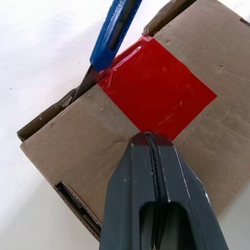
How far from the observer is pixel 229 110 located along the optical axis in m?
0.11

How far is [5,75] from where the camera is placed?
17.3cm

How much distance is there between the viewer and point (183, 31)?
4.76 inches

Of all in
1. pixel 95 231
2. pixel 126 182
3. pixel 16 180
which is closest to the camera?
pixel 126 182

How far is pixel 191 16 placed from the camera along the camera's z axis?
125 millimetres

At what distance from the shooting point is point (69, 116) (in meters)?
0.10

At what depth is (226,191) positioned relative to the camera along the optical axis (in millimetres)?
93

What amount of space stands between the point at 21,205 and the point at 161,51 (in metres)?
0.13

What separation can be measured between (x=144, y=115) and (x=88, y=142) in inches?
1.25

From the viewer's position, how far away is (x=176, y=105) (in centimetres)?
10.8

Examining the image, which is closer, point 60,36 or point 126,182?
point 126,182

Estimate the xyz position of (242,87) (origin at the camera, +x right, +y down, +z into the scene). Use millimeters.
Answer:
(64, -20, 110)

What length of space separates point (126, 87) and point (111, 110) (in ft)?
0.05

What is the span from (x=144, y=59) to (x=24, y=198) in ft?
0.39

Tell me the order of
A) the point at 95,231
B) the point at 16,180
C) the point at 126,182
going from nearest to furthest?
the point at 126,182 → the point at 95,231 → the point at 16,180

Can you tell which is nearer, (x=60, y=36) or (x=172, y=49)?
(x=172, y=49)

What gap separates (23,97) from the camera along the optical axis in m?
0.17

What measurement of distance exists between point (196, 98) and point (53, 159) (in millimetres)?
79

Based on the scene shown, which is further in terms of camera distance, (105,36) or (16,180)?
(16,180)

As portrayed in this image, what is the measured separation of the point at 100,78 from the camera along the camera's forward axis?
113 mm

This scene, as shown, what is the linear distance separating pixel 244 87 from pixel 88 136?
0.286ft

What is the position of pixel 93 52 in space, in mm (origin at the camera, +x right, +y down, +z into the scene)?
(-14, -34, 96)

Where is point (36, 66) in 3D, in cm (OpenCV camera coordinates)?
(-7.3, -4.9, 17.4)
